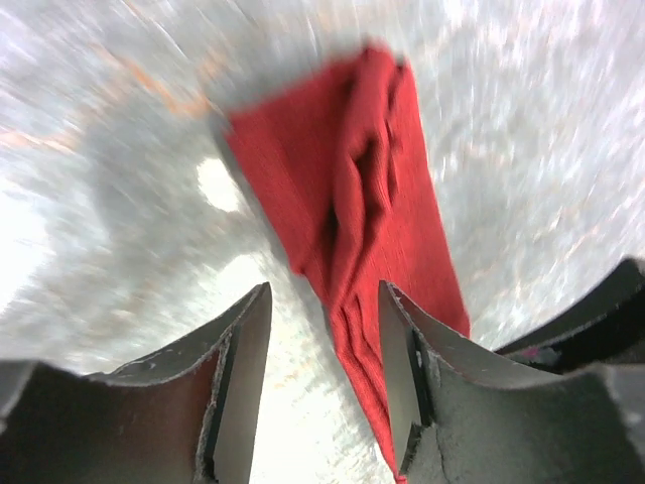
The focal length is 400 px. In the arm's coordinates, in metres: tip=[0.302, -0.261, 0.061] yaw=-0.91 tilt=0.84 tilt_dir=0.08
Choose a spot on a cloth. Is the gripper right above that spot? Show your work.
Cloth: pixel (330, 153)
Spot straight below the gripper: (271, 264)
Error right in the image ≈ 0.017 m
Error up in the image ≈ 0.051 m
Image right, in the arm's axes = (cos(yaw), sin(yaw)) = (cos(-0.91), sin(-0.91)) = (0.614, -0.790)
Image up, in the arm's axes = (-sin(yaw), cos(yaw)) = (0.790, 0.614)
Move = error right × image right + error up × image up = 0.017 × (0.614, -0.790) + 0.051 × (0.790, 0.614) = (0.051, 0.018) m
New position = tip + move = (0.302, -0.261) + (0.051, 0.018) = (0.353, -0.243) m
Length of the move = √(0.051² + 0.018²) = 0.054 m
Lined up (within 0.02 m)? 0.054 ≥ 0.02, so no
